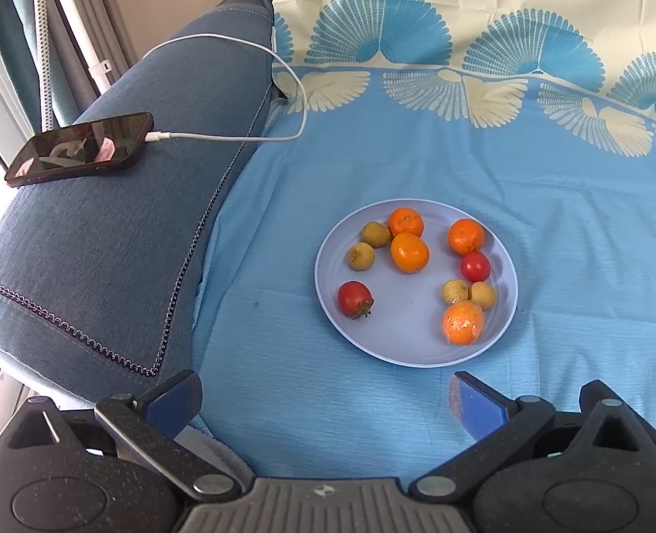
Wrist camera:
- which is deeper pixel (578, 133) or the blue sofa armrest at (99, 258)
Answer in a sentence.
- Comparing how far pixel (578, 133) and the blue sofa armrest at (99, 258) are from the camera, the farther is pixel (578, 133).
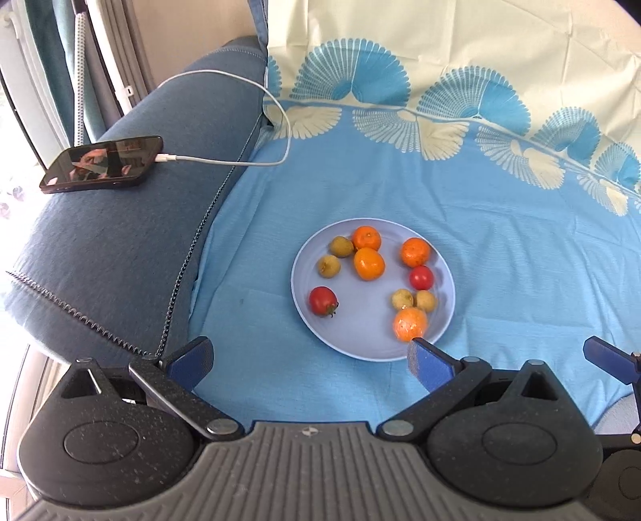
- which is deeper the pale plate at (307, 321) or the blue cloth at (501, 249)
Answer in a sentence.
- Comparing how far the pale plate at (307, 321) and the blue cloth at (501, 249) are from the camera, the farther is the blue cloth.
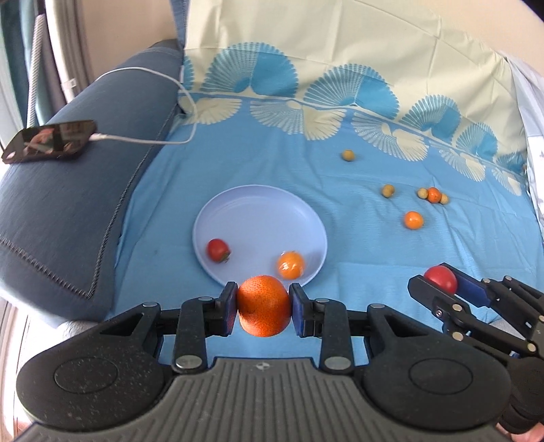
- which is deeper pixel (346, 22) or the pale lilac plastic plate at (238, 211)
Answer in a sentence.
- Comparing how far pixel (346, 22) and the pale lilac plastic plate at (238, 211) are from the camera, the farther is pixel (346, 22).
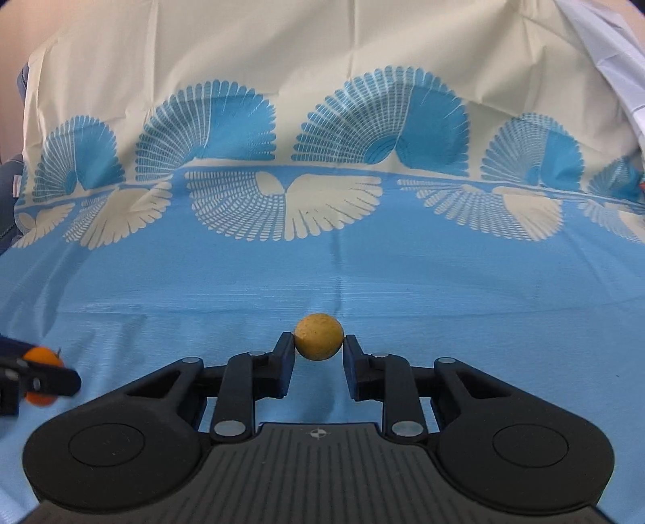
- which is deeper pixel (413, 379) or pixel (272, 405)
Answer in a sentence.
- Comparing how far pixel (413, 379) and pixel (272, 405) are from the camera, the farther is pixel (272, 405).
